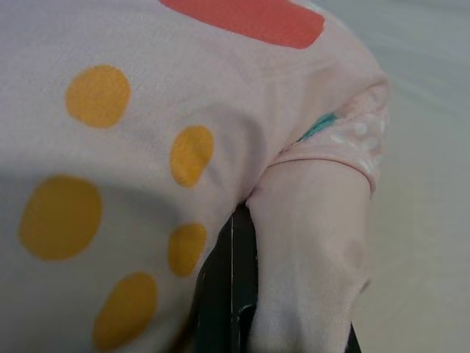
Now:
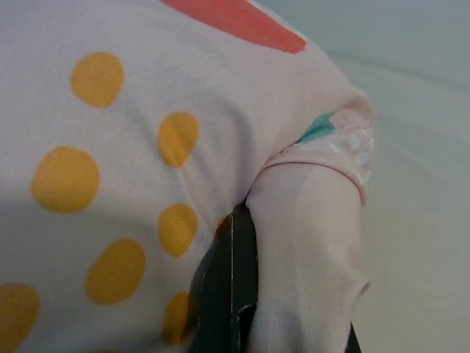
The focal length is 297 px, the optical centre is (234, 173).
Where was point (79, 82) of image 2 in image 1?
moved
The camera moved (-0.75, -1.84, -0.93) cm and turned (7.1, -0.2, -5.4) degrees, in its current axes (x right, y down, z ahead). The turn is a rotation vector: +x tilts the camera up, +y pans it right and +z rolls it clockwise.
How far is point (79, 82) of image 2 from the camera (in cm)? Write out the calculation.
In image 1: it moved, so can't triangulate
Depth ≈ 6.5 cm
